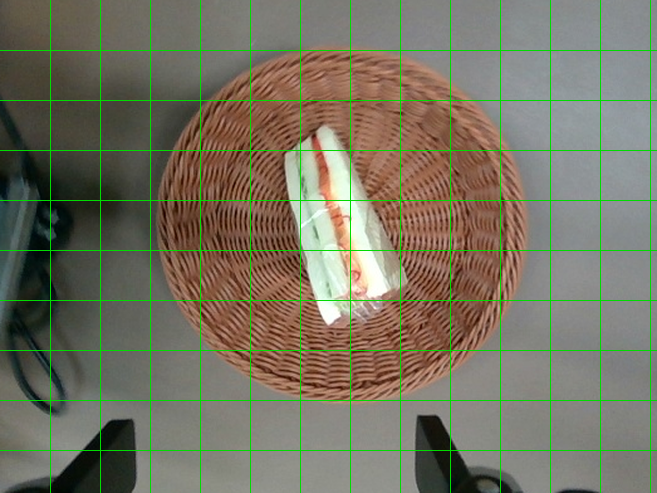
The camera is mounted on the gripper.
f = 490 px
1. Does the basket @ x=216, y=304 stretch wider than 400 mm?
No
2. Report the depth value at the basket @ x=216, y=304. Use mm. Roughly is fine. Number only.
429
